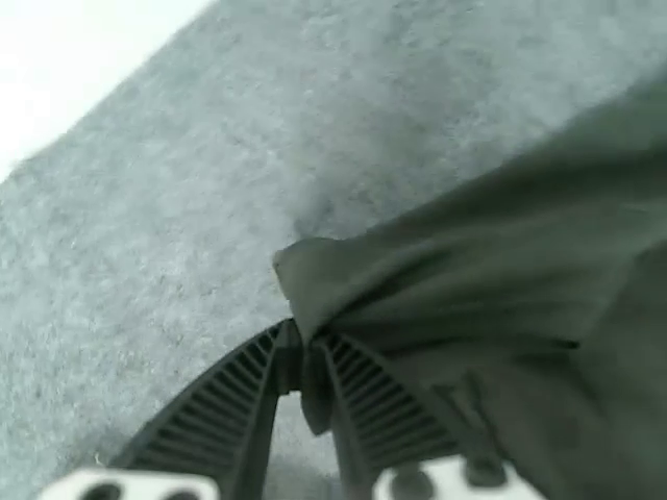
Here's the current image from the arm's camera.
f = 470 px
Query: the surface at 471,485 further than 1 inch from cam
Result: yes
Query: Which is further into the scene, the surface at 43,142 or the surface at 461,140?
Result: surface at 43,142
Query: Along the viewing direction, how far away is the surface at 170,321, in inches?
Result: 10.2
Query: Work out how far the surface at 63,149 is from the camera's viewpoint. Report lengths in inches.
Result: 11.5
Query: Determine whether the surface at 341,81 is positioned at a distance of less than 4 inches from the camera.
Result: no
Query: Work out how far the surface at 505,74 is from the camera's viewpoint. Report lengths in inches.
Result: 8.8
